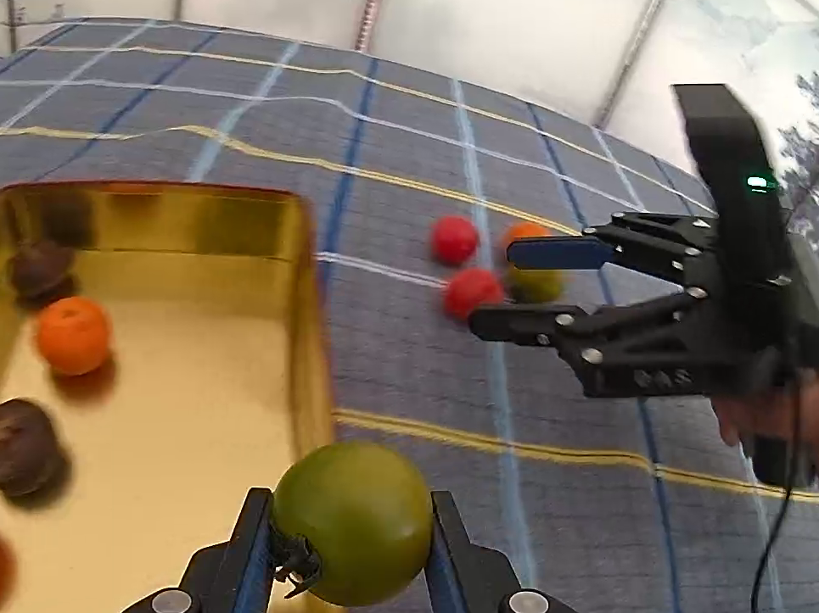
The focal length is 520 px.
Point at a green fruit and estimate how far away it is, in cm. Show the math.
Position in the image: (356, 499)
Edges: (317, 448), (400, 591)
Size in pixels = sqrt((400 - 317)^2 + (591 - 448)^2) = 165 px
Actual size: about 3.5 cm
Distance from the camera = focal length * actual size / size in pixels = 520 * 3.5 / 165 = 11.0 cm
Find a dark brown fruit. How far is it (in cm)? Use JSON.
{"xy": [21, 458], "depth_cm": 17.1}
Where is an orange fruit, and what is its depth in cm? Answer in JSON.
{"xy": [69, 335], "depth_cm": 20.5}
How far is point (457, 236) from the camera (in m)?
0.32
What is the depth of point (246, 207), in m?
0.26
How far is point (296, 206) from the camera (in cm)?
26.0
